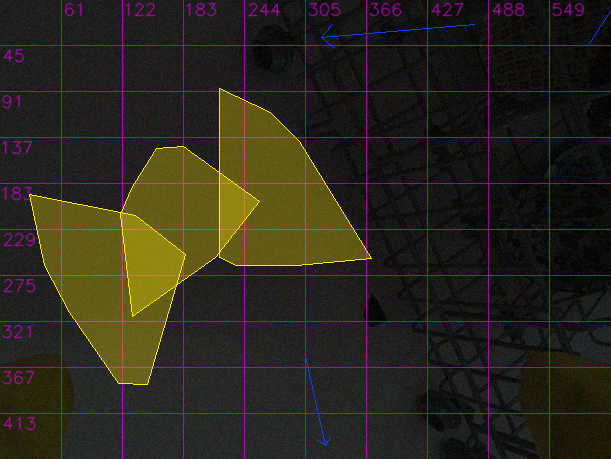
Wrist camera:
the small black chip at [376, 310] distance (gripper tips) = 30.4 centimetres
